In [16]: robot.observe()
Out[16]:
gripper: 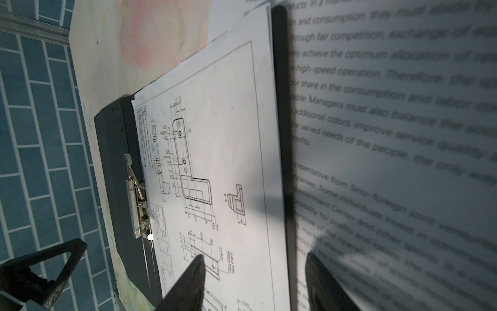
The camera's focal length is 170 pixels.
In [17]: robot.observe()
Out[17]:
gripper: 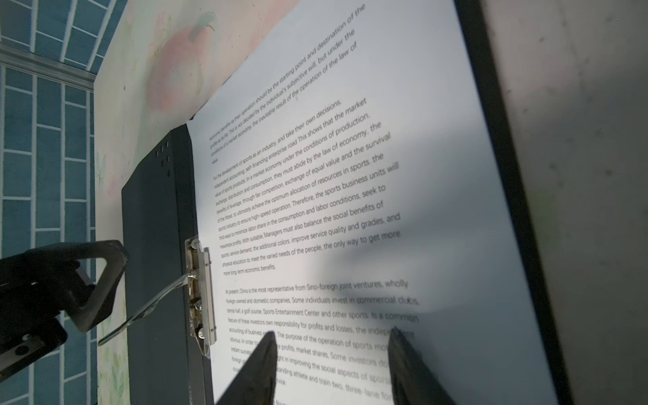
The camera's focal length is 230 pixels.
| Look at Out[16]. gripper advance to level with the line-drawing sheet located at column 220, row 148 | 5.9 cm |
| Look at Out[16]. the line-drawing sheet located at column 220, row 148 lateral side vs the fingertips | left |
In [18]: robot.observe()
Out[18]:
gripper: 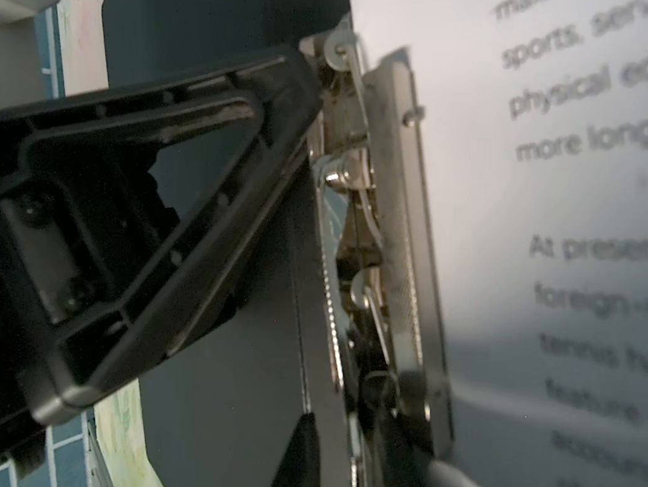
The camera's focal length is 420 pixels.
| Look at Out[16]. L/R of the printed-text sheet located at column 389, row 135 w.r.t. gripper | right |
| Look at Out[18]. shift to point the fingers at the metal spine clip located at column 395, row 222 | right: 1.2 cm, then up: 4.6 cm |
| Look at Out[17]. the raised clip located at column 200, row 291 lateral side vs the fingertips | left |
